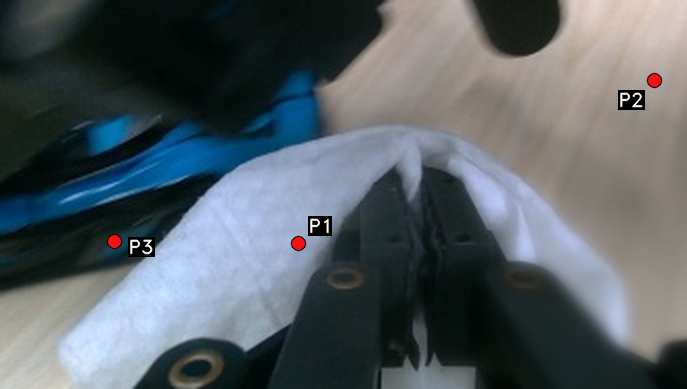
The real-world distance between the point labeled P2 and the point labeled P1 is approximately 16.4 cm.
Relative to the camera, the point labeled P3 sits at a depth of 9.7 cm.
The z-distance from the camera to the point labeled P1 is 8.3 cm.
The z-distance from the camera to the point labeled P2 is 16.9 cm.
